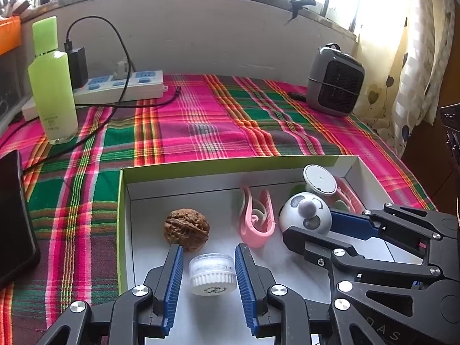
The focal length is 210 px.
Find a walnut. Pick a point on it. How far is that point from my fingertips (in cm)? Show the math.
Where the fingertips would meet: at (208, 251), depth ≈ 13.1 cm
Walnut: at (187, 229), depth ≈ 12.8 cm
Forward = object depth - fingertip depth = 12.8 - 13.1 = -0.3 cm
Right of the fingertips ≈ -1.3 cm
Down from the fingertips ≈ -1.5 cm
Distance = √(forward² + right² + down²) = √((-0.3)² + (-1.3)² + (-1.5)²) = 2.0 cm
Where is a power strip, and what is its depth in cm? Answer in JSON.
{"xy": [119, 83], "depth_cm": 27.0}
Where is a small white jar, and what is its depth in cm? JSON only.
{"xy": [213, 274], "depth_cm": 10.7}
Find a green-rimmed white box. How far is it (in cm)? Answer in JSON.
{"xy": [208, 166], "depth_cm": 15.6}
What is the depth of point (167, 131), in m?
0.229
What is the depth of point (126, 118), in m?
0.246
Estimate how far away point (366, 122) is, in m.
0.543
